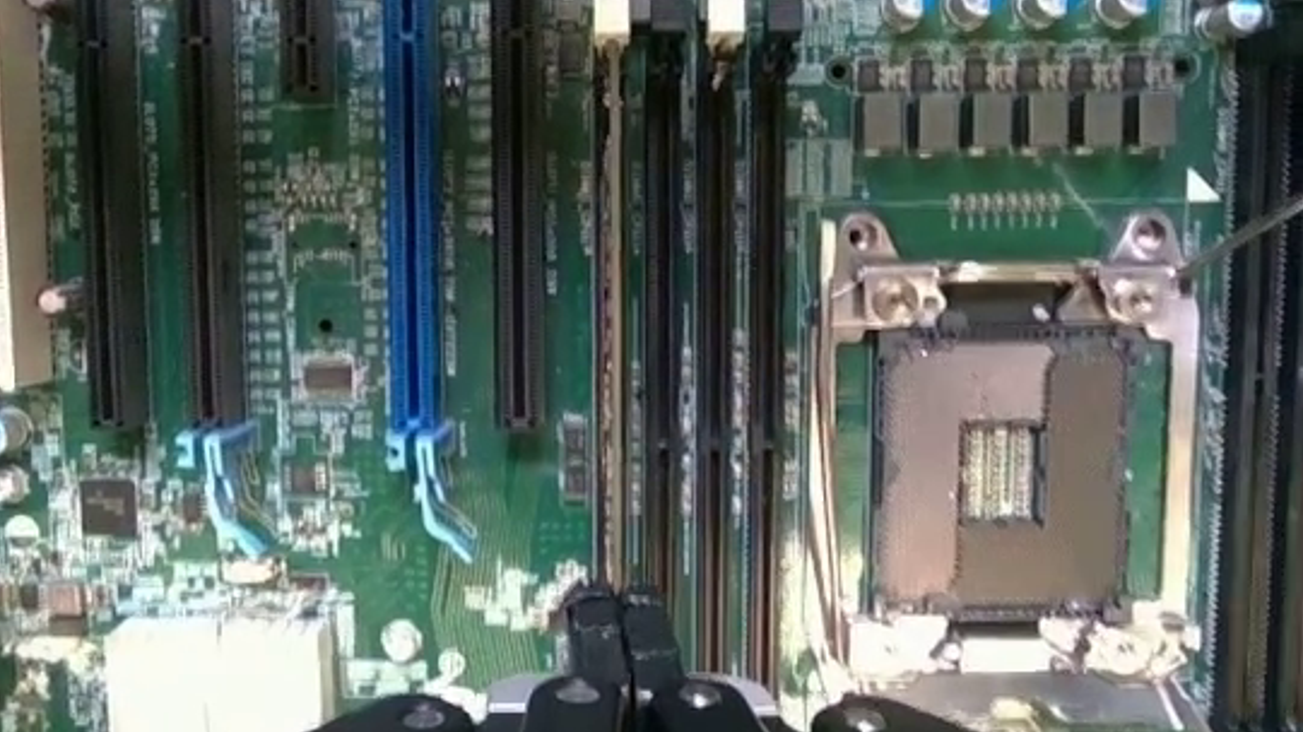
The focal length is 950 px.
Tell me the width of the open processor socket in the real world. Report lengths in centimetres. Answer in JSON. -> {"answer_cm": 7.5}
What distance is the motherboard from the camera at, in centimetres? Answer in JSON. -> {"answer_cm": 19.2}
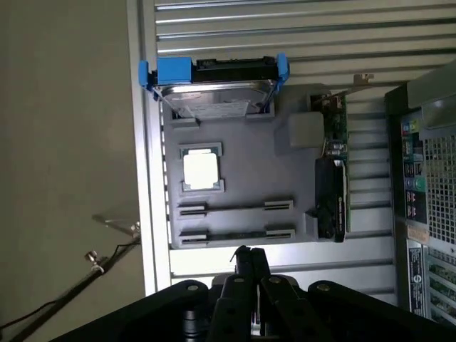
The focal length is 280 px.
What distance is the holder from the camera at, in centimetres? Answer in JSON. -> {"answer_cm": 36.3}
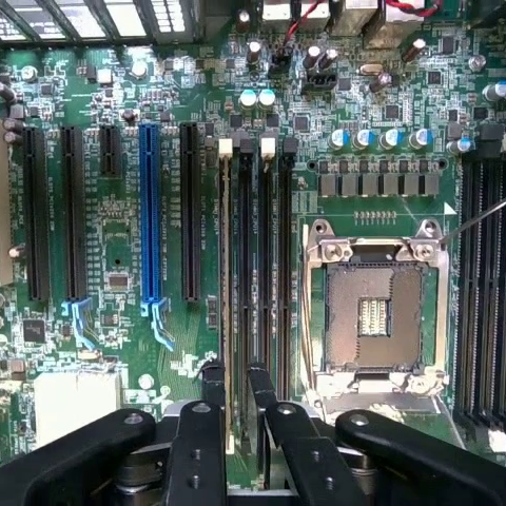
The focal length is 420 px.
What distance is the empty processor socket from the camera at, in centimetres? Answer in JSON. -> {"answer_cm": 21.7}
